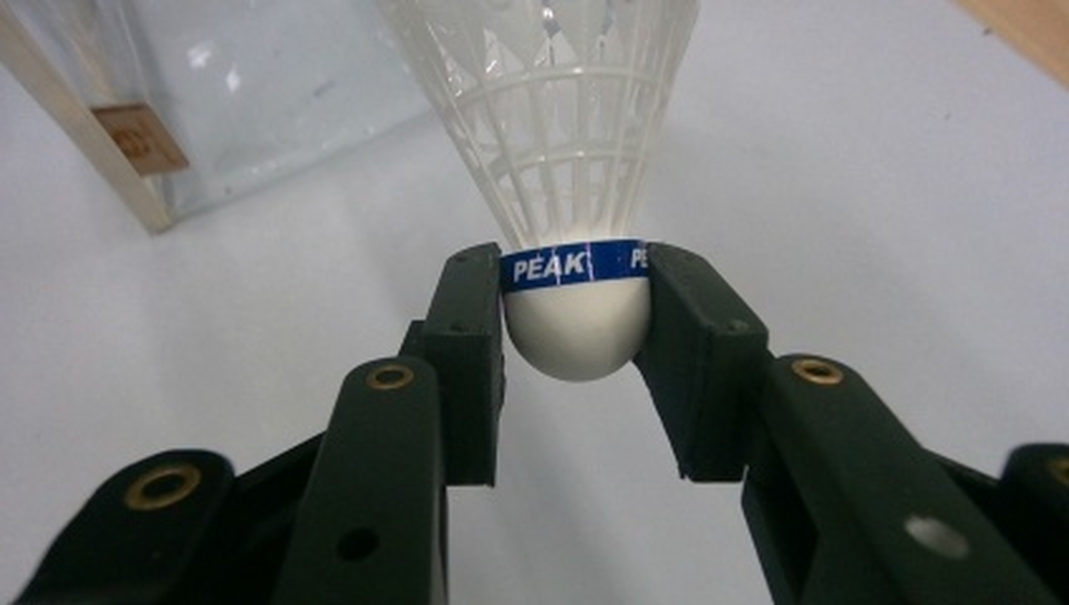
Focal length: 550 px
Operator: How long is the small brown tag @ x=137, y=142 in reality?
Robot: It's 28 mm long.
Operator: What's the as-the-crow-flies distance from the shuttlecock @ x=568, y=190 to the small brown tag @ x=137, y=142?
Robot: Roughly 182 mm.
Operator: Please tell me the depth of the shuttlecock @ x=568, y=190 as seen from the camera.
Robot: Around 98 mm.
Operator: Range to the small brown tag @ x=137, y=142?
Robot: Its depth is about 196 mm.
